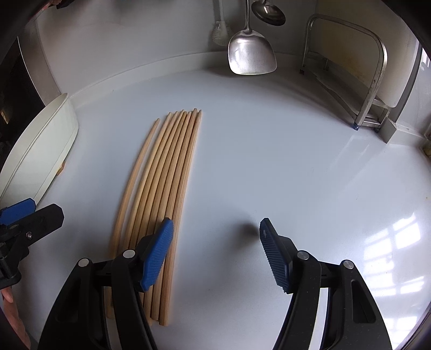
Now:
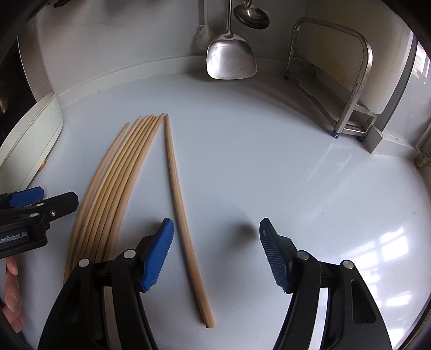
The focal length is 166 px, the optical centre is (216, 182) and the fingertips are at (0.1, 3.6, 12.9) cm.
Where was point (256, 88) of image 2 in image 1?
[279, 83]
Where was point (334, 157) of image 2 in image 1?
[353, 148]
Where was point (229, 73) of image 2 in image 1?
[251, 68]
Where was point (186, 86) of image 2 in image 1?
[208, 82]
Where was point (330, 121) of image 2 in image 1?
[350, 114]
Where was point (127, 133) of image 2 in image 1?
[159, 129]
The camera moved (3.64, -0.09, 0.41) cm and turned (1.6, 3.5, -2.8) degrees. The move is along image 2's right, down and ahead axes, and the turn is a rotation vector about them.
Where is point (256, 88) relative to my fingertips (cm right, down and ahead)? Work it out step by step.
Same point in image 1: (279, 83)
Lens distortion: too large to triangulate
Depth ≈ 26.5 cm
Right of the camera ≈ 7.5 cm
Down from the camera ≈ -17.6 cm
Offset = (right, down, depth) − fingertips = (7.5, -17.6, 26.5) − (0.1, 3.6, 12.9) = (7.4, -21.2, 13.6) cm
If I closed now, would that point be between the fingertips? no
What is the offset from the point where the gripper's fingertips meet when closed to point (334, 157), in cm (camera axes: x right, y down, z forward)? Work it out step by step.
Same point in image 1: (353, 148)
Lens distortion: too large to triangulate
Depth ≈ 17.1 cm
Right of the camera ≈ 15.1 cm
Down from the camera ≈ -3.2 cm
Offset = (right, down, depth) − fingertips = (15.1, -3.2, 17.1) − (0.1, 3.6, 12.9) = (15.0, -6.8, 4.2) cm
If I closed now, would that point be between the fingertips? no
